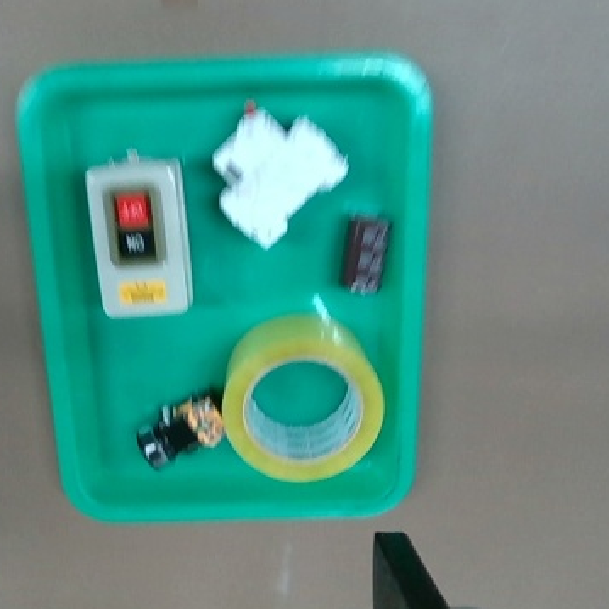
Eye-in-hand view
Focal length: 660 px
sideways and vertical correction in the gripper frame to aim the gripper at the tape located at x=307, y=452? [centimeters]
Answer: 7.0cm to the right; 7.5cm down
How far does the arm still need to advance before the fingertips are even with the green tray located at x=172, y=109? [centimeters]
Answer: ~29.2cm
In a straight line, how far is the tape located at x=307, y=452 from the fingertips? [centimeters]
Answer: ~32.2cm
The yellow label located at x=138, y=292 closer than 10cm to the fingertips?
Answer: no
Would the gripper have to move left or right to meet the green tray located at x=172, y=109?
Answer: left
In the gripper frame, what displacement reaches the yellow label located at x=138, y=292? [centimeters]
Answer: 4.6cm to the left; 4.3cm up; 26.7cm forward
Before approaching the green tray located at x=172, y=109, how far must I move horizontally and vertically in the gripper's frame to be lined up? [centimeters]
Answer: 2.5cm to the left; 16.5cm up
